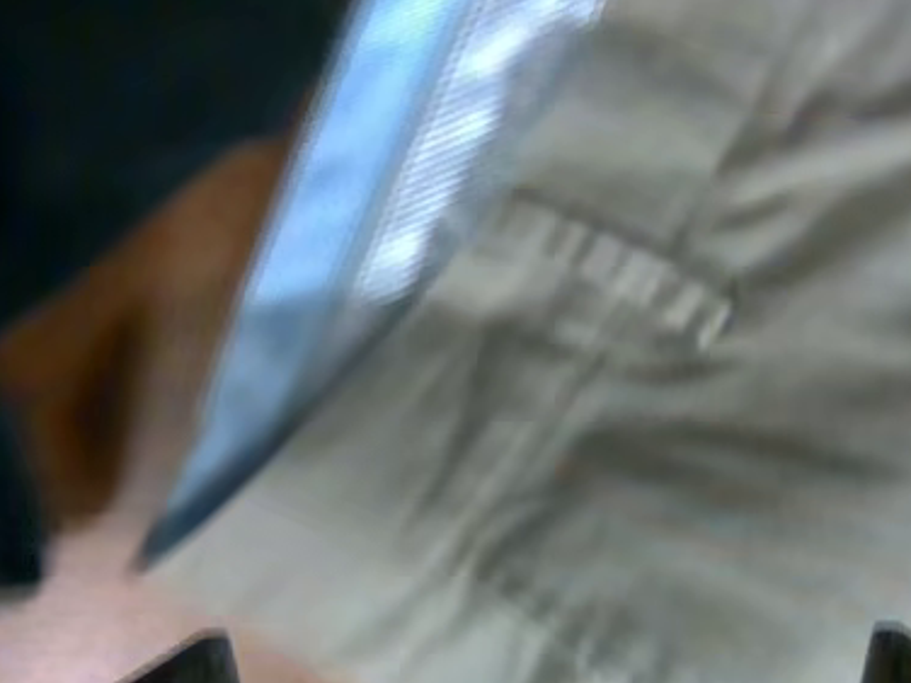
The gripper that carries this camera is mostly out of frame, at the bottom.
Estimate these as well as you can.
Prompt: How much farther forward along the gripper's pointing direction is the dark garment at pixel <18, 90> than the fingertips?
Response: 82 millimeters

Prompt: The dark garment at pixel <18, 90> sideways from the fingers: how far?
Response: left 98 millimeters

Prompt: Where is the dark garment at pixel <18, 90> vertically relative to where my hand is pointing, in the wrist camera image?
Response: up 59 millimeters

